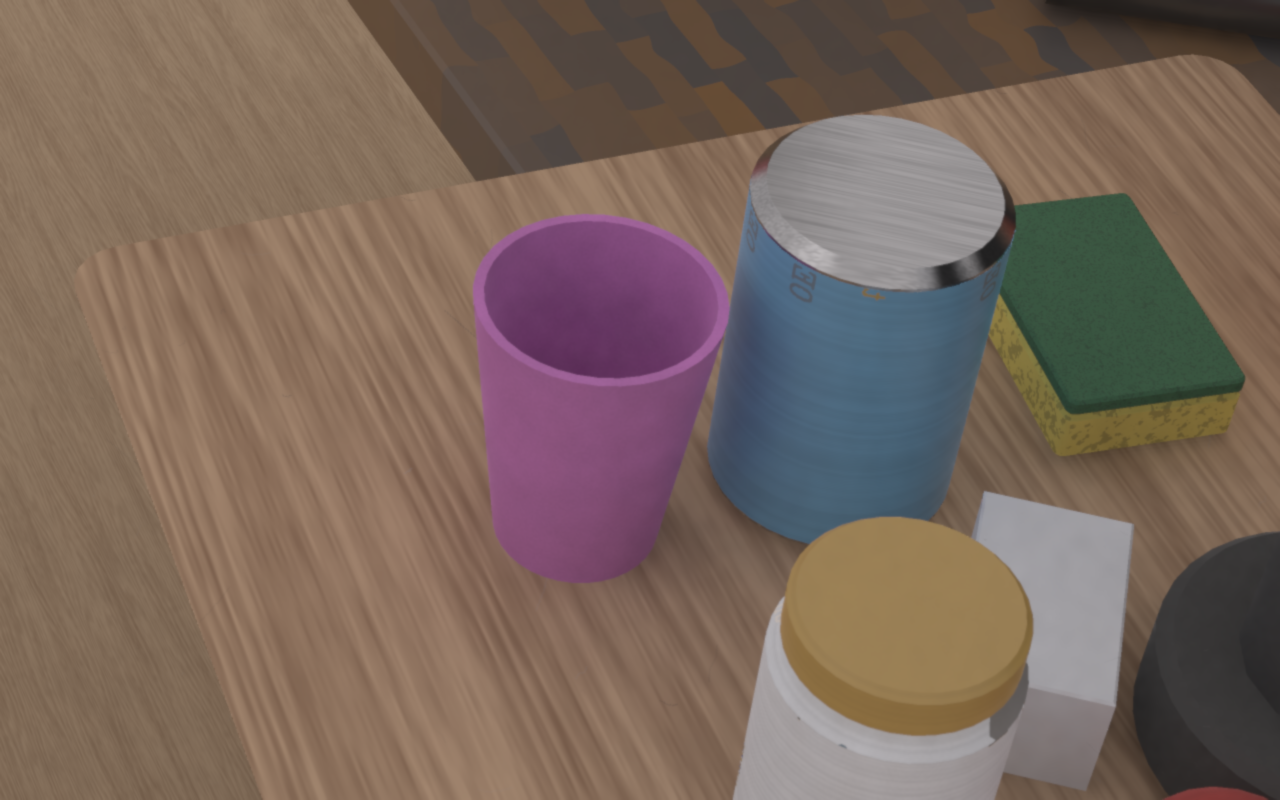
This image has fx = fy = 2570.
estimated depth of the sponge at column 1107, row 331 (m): 0.801
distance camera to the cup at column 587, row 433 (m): 0.684
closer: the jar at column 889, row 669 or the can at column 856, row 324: jar
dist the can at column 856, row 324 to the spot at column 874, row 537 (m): 0.096
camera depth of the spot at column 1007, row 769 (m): 0.701
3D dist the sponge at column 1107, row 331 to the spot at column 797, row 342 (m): 0.142
